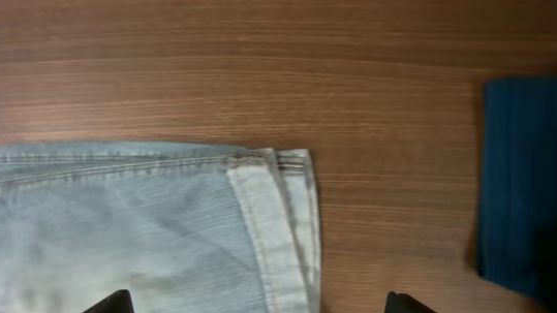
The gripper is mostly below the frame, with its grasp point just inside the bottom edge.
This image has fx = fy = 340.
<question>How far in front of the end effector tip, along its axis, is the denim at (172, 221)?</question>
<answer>18.8 cm</answer>
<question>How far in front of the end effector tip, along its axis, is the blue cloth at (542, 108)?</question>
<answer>19.7 cm</answer>
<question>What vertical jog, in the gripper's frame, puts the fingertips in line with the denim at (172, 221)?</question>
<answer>down by 8.4 cm</answer>
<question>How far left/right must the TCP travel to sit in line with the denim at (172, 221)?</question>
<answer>left by 8.6 cm</answer>
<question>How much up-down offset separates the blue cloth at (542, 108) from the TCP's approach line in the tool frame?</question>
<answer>up by 1.6 cm</answer>
